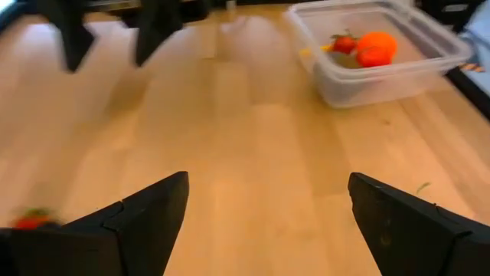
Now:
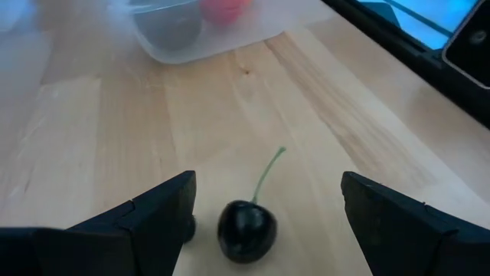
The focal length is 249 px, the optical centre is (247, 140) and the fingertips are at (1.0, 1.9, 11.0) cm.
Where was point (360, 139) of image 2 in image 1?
[470, 188]
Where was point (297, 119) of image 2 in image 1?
[427, 167]
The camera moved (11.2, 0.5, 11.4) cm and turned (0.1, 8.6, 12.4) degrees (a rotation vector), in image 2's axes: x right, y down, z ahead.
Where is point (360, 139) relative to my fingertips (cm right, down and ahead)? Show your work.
Same point in image 1: (470, 188)
Lens distortion: small
With the camera's turn undone = (470, 188) rotated by (-0.1, -8.6, -12.4) degrees = (415, 143)
Parallax in x = 415 - 360 = 55 px
Pixels from centre = 415 - 247 = 168 px
Depth = (focal length * move right - pixels from centre * move ahead) / parallax = (249 * 11.2 - 168 * 11.4) / 55 = (2788.8 - 1915.2) / 55 = 873.6 / 55 = 15.9 cm
Right of the camera = (x - centre x) * depth / focal length = (360 - 247) * 15.9 / 249 = 7.2 cm
Down from the camera = (y - centre y) * depth / focal length = (139 - 140) * 15.9 / 249 = -0.1 cm
From the fingertips = (right, down, depth) - fingertips = (7.2, -0.1, 15.9) - (1.0, 1.9, 11.0) = (6.2, -2.0, 4.9) cm
Between the fingers? no
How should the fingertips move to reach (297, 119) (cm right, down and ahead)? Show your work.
Same point in image 1: (427, 167)
Lens distortion: small
With the camera's turn undone = (427, 167) rotated by (-0.1, -8.6, -12.4) degrees = (377, 133)
Parallax in x = 377 - 297 = 80 px
Pixels from centre = 377 - 247 = 130 px
Depth = (focal length * move right - pixels from centre * move ahead) / parallax = (249 * 11.2 - 130 * 11.4) / 80 = (2788.8 - 1482) / 80 = 1306.8 / 80 = 16.3 cm
Right of the camera = (x - centre x) * depth / focal length = (297 - 247) * 16.3 / 249 = 3.3 cm
Down from the camera = (y - centre y) * depth / focal length = (119 - 140) * 16.3 / 249 = -1.4 cm
From the fingertips = (right, down, depth) - fingertips = (3.3, -1.4, 16.3) - (1.0, 1.9, 11.0) = (2.3, -3.3, 5.3) cm
Between the fingers? no
